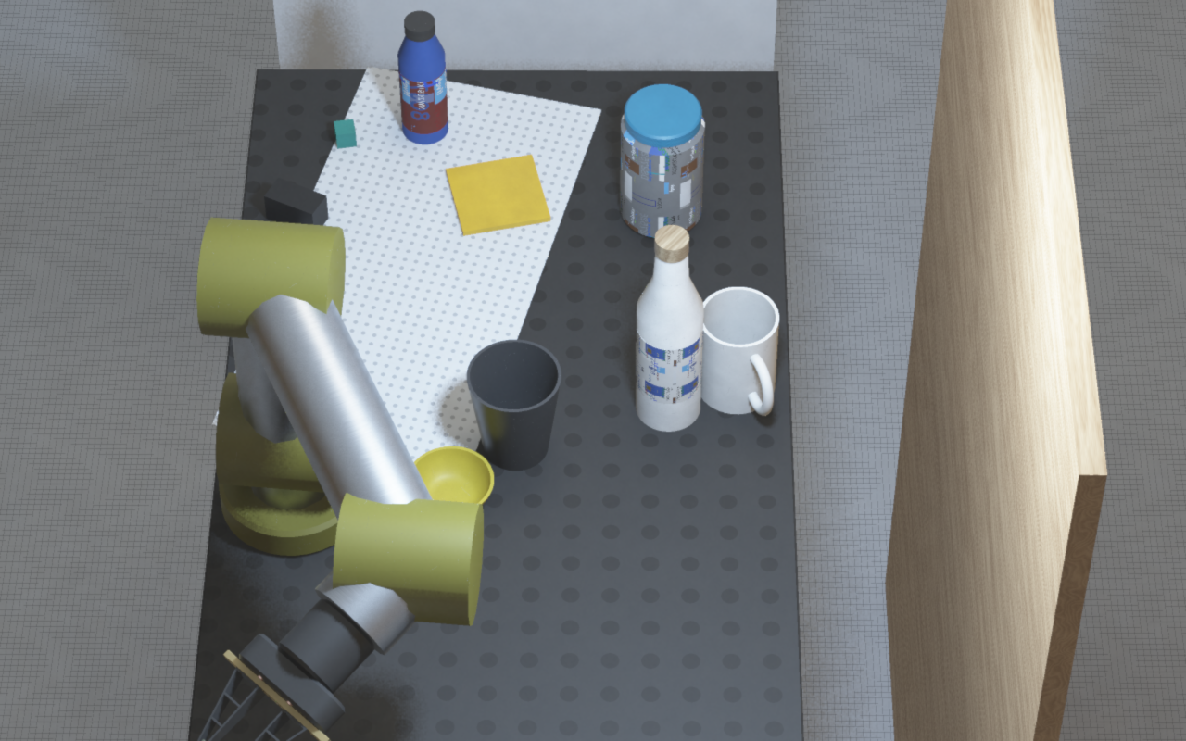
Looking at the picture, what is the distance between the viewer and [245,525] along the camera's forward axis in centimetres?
301.0

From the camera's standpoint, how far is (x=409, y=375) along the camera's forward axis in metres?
3.163

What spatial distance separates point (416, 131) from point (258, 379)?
524 millimetres

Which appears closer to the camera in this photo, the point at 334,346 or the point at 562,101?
the point at 334,346

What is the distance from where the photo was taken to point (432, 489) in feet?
10.075

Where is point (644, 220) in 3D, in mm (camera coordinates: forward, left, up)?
(3254, -49, 143)

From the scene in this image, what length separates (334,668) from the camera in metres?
2.696

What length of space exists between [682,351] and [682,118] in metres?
0.264

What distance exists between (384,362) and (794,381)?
1.216 m

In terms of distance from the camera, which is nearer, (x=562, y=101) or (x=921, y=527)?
(x=562, y=101)

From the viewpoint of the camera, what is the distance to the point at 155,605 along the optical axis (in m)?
4.078

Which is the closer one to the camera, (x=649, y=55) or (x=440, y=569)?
(x=440, y=569)

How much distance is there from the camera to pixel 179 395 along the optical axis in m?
4.290

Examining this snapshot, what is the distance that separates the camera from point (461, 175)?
3320 millimetres

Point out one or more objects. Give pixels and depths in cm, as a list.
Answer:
- block (295, 204): 326.1 cm
- cup (514, 401): 310.8 cm

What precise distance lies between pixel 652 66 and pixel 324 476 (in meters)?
1.125

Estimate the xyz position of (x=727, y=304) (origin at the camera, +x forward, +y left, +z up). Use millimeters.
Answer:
(3119, -124, 61)

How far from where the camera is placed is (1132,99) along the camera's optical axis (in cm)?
462.6
